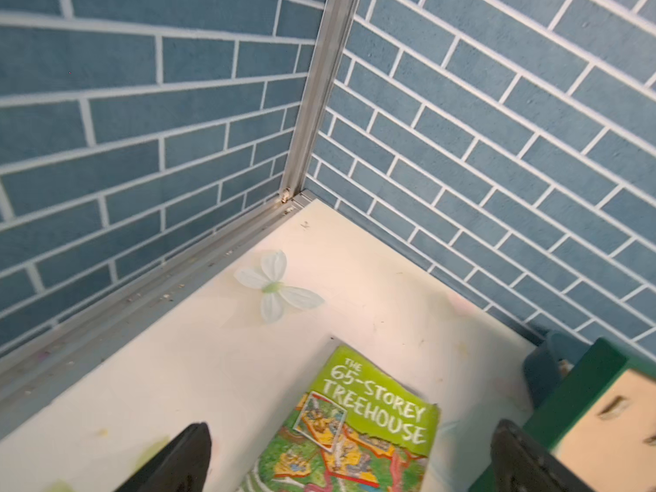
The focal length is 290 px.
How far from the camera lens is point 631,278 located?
395 mm

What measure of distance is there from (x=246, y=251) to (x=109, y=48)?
24.1cm

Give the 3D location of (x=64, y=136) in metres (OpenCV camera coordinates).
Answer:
(-0.197, -0.077, 0.241)

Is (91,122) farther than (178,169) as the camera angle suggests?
No

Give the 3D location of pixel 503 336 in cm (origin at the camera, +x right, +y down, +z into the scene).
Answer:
(31.1, 15.0, 48.7)

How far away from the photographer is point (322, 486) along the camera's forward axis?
22.6 centimetres

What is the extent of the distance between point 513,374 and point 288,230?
0.415 m

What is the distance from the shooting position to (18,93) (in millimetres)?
206

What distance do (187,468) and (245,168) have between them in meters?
0.429

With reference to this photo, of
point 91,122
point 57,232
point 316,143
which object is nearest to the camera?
point 91,122

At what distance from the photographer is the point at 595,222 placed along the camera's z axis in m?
0.384

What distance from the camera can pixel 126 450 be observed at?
0.228 m

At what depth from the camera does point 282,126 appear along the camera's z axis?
49.2cm

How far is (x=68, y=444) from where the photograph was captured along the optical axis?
0.729 ft

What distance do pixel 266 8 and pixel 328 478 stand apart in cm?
44.2

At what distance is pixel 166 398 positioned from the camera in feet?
0.853

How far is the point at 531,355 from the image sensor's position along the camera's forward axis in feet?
1.386

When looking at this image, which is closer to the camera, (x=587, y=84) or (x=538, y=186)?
(x=587, y=84)

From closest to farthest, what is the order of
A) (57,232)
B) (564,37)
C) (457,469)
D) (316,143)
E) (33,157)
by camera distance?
(33,157) < (57,232) < (457,469) < (564,37) < (316,143)

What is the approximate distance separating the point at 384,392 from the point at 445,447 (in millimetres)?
101

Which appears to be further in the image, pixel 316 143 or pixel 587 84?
pixel 316 143

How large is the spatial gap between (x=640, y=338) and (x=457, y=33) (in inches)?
20.49

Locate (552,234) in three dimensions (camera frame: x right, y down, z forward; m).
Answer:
(0.338, -0.015, 0.417)
